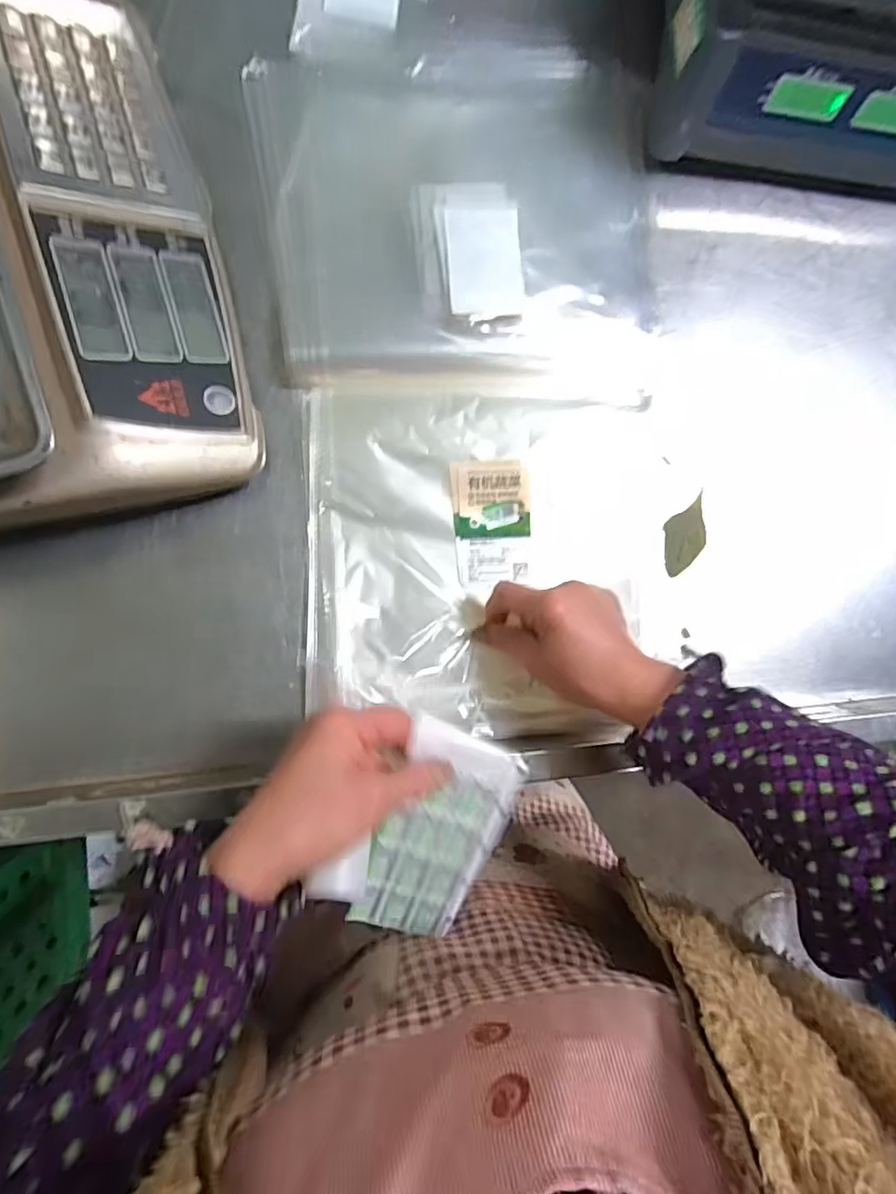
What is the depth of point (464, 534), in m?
0.428
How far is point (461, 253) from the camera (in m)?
0.439
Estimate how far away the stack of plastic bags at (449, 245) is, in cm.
44.7
